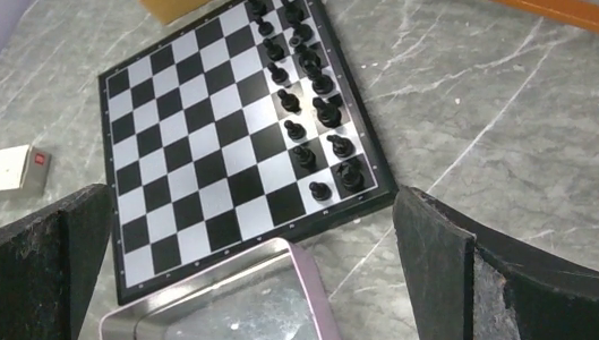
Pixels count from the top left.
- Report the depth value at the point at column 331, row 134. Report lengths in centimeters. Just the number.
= 40.4
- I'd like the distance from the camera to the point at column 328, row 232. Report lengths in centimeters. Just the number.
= 42.5
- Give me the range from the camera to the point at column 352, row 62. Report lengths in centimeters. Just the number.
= 46.8
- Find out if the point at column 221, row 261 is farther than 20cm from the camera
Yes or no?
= Yes
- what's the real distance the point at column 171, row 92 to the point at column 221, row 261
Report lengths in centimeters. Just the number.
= 19.8
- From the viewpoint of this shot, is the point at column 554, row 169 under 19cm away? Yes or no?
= No
